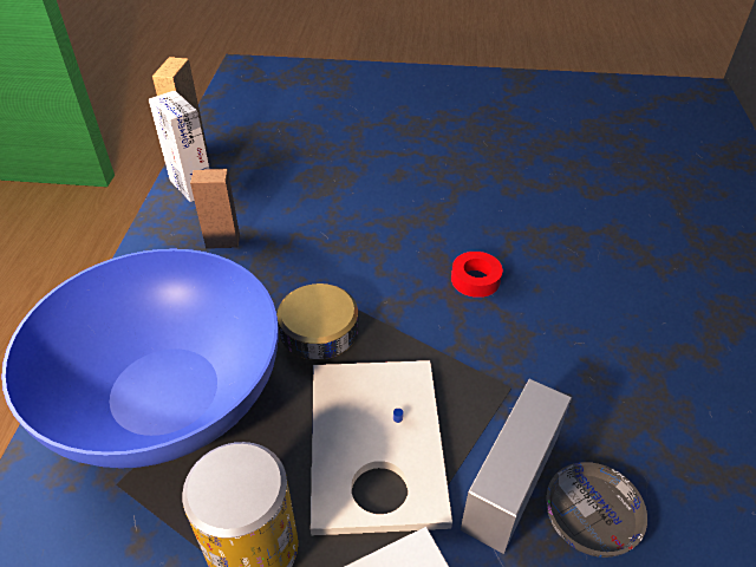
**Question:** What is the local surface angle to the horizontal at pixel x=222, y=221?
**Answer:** 90 degrees.

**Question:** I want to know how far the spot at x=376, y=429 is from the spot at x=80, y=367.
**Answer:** 11.8 in.

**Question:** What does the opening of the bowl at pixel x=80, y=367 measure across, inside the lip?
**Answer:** 9.3 in.

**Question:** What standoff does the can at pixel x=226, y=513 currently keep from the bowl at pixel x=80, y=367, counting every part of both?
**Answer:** 1.4 in.

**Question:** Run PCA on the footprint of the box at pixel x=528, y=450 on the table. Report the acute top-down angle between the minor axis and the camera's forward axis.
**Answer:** 59 degrees.

